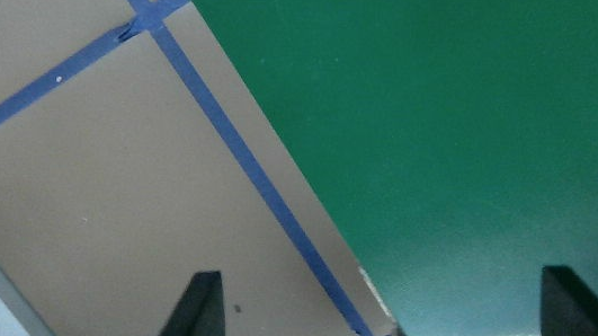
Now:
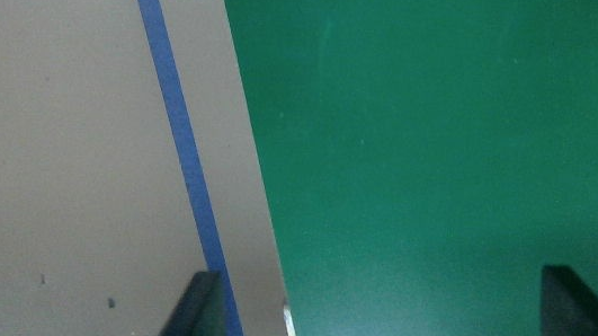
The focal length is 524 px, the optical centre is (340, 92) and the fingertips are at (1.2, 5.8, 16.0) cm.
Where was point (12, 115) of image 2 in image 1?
[112, 186]
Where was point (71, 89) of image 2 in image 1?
[147, 150]
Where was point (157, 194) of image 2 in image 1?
[242, 211]
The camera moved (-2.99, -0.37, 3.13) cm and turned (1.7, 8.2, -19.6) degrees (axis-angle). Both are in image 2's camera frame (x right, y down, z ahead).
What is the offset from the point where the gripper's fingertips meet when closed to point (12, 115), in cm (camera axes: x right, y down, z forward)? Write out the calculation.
In image 1: (112, 186)
Lens distortion: small
With the camera's turn undone = (112, 186) rotated by (-1.7, -8.2, 19.6) degrees = (-7, 108)
Disparity in x = -7 - 12 = -19 px
Pixels from centre = -7 - 340 = -347 px
Depth = (focal length * move right - pixels from centre * move ahead) / disparity = (524 * (-2.99) - (-347) * 3.13) / (-19) = (-1566.76 - (-1086.11)) / (-19) = -480.65 / (-19) = 25.3 cm
Right of the camera = (x - centre x) * depth / focal length = (12 - 340) * 25.3 / 524 = -15.8 cm
Down from the camera = (y - centre y) * depth / focal length = (115 - 92) * 25.3 / 524 = 1.1 cm
Offset = (right, down, depth) - fingertips = (-15.8, 1.1, 25.3) - (1.2, 5.8, 16.0) = (-17.0, -4.7, 9.3) cm
Between the fingers? no
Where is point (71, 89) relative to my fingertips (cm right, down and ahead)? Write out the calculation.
In image 1: (147, 150)
Lens distortion: small
With the camera's turn undone = (147, 150) rotated by (-1.7, -8.2, 19.6) degrees = (45, 84)
Disparity in x = 45 - 71 = -26 px
Pixels from centre = 45 - 340 = -295 px
Depth = (focal length * move right - pixels from centre * move ahead) / disparity = (524 * (-2.99) - (-295) * 3.13) / (-26) = (-1566.76 - (-923.35)) / (-26) = -643.41 / (-26) = 24.7 cm
Right of the camera = (x - centre x) * depth / focal length = (71 - 340) * 24.7 / 524 = -12.7 cm
Down from the camera = (y - centre y) * depth / focal length = (89 - 92) * 24.7 / 524 = -0.1 cm
Offset = (right, down, depth) - fingertips = (-12.7, -0.1, 24.7) - (1.2, 5.8, 16.0) = (-13.9, -5.9, 8.7) cm
Between the fingers? no
